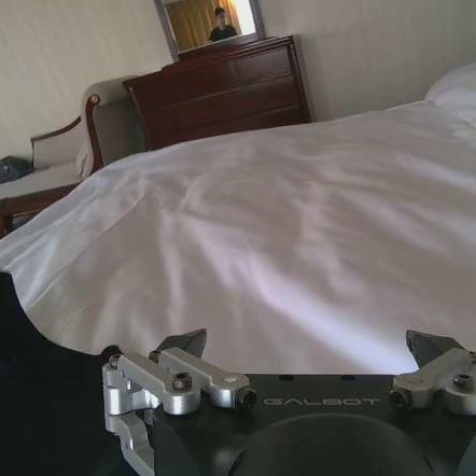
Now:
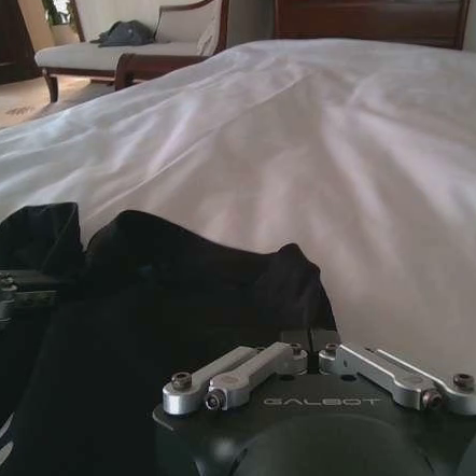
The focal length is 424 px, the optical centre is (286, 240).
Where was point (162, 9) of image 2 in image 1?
[33, 139]
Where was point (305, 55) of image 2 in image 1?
[154, 167]
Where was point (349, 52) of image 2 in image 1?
[190, 154]
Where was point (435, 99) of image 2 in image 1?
[241, 188]
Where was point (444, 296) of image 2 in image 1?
[207, 345]
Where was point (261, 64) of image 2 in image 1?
[117, 185]
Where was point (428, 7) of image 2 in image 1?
[268, 83]
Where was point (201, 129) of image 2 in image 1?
[59, 267]
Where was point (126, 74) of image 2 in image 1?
[5, 217]
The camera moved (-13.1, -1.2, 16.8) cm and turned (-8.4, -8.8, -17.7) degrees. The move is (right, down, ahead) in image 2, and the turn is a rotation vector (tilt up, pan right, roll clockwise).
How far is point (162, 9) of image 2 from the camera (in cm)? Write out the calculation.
In image 1: (33, 139)
Lens distortion: small
Without the rotation = (33, 139) rotated by (8.4, 8.8, 17.7) degrees = (152, 18)
Disparity in x = 152 - 162 = -10 px
Pixels from centre = 152 - 286 = -134 px
Depth = (focal length × move right - pixels from centre × move ahead) / disparity = (424 × (-13.1) - (-134) × 16.8) / (-10) = (-5554.4 - (-2251.2)) / (-10) = -3303.2 / (-10) = 330.3 cm
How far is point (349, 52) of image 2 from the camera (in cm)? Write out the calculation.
In image 1: (190, 154)
Lens distortion: small
Without the rotation = (190, 154) rotated by (8.4, 8.8, 17.7) degrees = (294, 74)
Disparity in x = 294 - 349 = -55 px
Pixels from centre = 294 - 286 = 8 px
Depth = (focal length × move right - pixels from centre × move ahead) / disparity = (424 × (-13.1) - 8 × 16.8) / (-55) = (-5554.4 - 134.4) / (-55) = -5688.8 / (-55) = 103.4 cm
